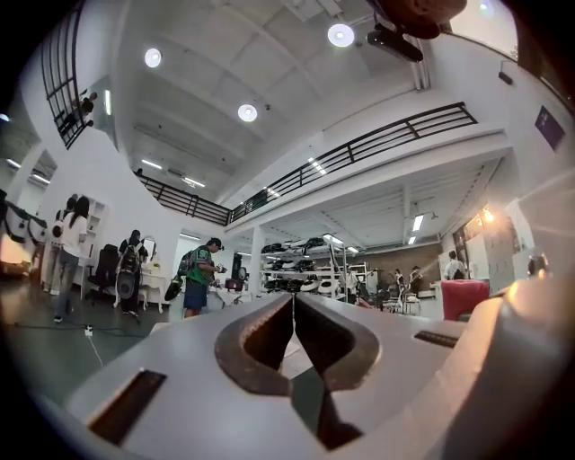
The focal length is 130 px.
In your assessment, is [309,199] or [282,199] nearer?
[309,199]

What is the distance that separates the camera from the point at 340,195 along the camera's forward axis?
216.1 centimetres

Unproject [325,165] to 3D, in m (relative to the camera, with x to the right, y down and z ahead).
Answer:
(0.794, -1.446, 2.911)

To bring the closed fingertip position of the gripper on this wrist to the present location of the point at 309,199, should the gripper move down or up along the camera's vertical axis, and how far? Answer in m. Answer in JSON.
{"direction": "up", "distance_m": 0.624}

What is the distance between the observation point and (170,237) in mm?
2589

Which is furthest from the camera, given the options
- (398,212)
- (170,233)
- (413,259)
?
(413,259)

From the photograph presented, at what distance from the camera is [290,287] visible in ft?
8.20

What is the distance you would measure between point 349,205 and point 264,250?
2.24 metres

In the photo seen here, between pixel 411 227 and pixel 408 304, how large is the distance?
2369mm

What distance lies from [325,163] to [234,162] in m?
4.58

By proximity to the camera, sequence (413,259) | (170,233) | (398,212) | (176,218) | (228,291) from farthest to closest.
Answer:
1. (413,259)
2. (176,218)
3. (398,212)
4. (170,233)
5. (228,291)

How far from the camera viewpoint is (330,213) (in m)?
3.32

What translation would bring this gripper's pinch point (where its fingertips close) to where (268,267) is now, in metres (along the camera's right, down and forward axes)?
(-0.541, 0.851, 2.934)

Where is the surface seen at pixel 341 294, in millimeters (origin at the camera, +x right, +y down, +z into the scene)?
(896, 1171, 2181)

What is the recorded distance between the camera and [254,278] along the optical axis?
3.07 meters

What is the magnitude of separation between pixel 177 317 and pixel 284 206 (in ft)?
11.13

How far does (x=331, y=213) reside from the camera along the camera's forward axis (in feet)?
10.89

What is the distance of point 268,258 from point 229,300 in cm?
168.8

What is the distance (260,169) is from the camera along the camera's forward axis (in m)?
4.70

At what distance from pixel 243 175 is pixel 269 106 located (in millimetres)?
3026

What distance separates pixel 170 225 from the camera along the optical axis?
2.64 meters

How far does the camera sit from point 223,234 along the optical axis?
195.10 inches

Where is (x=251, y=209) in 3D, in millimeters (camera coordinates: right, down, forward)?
(-1359, -631, 4462)

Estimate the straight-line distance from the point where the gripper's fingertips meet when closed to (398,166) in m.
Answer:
2.38

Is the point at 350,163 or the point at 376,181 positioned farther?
the point at 350,163

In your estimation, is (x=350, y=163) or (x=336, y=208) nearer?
(x=350, y=163)

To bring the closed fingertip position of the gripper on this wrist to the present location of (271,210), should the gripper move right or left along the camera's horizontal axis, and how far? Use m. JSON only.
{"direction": "left", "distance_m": 0.481}
